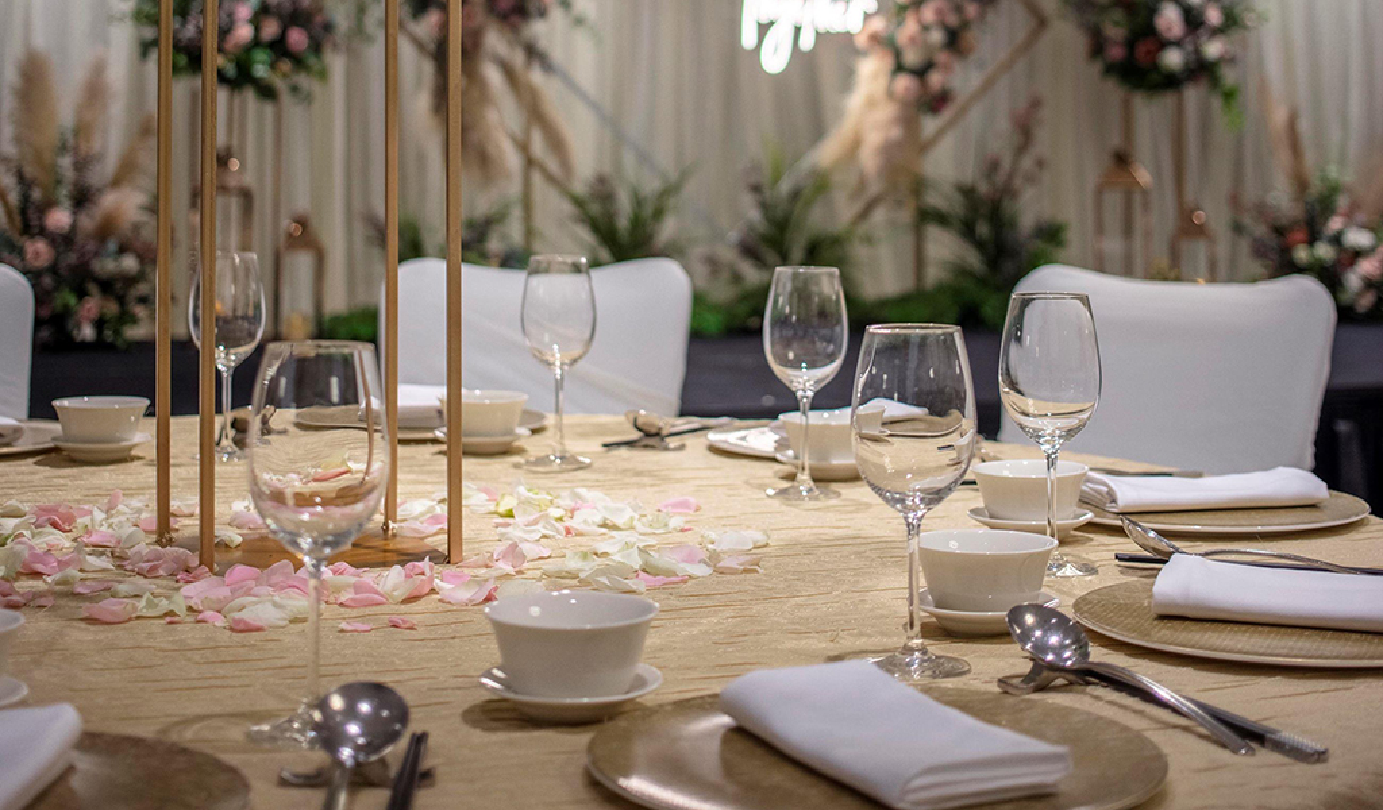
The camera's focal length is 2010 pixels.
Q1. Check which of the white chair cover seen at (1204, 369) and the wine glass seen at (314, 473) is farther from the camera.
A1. white chair cover

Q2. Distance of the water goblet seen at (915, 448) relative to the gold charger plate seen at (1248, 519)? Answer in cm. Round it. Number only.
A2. 54

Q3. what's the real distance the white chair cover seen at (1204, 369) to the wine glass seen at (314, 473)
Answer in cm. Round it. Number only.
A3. 156

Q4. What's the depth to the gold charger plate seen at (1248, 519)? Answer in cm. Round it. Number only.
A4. 165

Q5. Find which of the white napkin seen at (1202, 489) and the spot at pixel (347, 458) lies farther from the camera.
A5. white napkin seen at (1202, 489)

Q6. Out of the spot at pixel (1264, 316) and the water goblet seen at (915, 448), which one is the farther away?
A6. spot at pixel (1264, 316)

